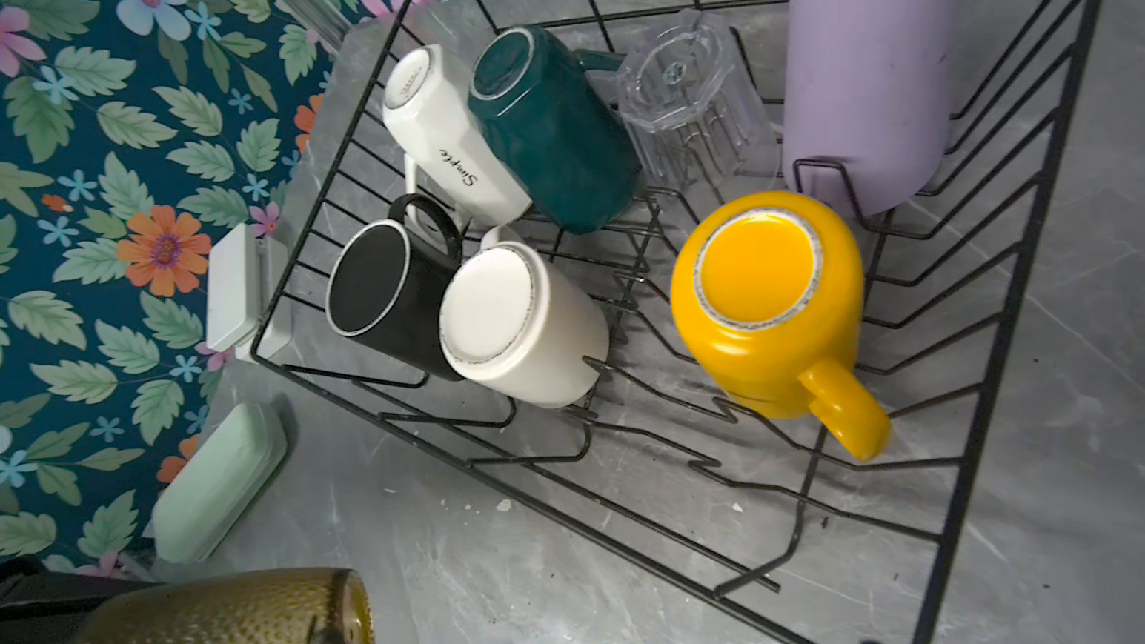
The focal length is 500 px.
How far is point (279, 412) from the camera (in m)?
0.549
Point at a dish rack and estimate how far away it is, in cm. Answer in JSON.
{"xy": [945, 288], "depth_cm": 28.4}
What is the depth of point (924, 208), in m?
0.300
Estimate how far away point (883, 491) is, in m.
0.273
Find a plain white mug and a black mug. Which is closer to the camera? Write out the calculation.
Plain white mug: pixel (519, 322), depth ≈ 27.8 cm
Black mug: pixel (391, 276), depth ≈ 31.9 cm
Comparison: 27.8 < 31.9
Closer: plain white mug
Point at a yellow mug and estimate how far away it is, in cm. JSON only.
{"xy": [767, 281], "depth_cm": 20.1}
